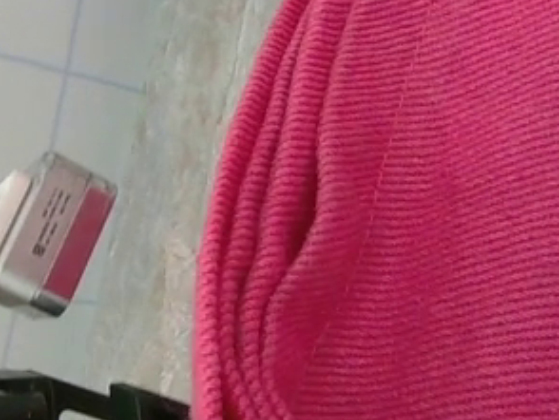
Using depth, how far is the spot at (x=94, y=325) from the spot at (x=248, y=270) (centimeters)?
39.2

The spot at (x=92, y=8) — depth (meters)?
0.492

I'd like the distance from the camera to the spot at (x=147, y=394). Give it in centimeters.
16.9

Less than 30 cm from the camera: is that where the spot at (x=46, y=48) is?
No

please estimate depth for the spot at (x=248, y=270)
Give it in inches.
3.6

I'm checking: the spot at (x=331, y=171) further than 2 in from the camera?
Yes

